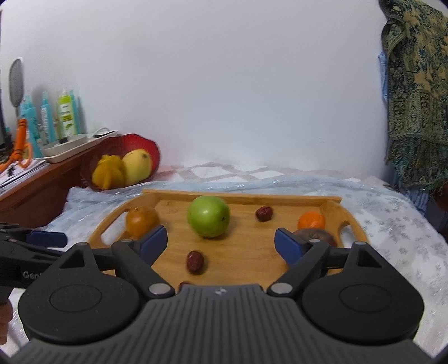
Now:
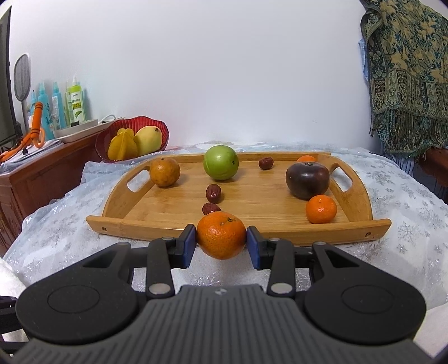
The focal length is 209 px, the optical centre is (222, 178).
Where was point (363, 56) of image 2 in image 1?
[383, 73]
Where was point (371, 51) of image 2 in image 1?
[392, 67]
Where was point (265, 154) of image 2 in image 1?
[264, 198]
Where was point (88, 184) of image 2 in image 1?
[69, 217]
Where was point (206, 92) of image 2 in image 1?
[205, 107]
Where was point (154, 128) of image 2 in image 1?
[142, 154]
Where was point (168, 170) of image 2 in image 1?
[144, 225]
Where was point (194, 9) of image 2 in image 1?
[194, 11]
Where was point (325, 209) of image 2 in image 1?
hidden
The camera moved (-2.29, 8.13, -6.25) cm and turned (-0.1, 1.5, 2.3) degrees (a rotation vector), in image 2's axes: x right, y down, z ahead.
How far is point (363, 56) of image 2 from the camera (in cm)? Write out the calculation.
Match in image 1: (383, 73)
Lens distortion: too large to triangulate
Depth by eye ≈ 51.5 cm
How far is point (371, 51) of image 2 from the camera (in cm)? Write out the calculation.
Match in image 1: (392, 67)
Lens distortion: too large to triangulate
Depth by eye ≈ 48.3 cm
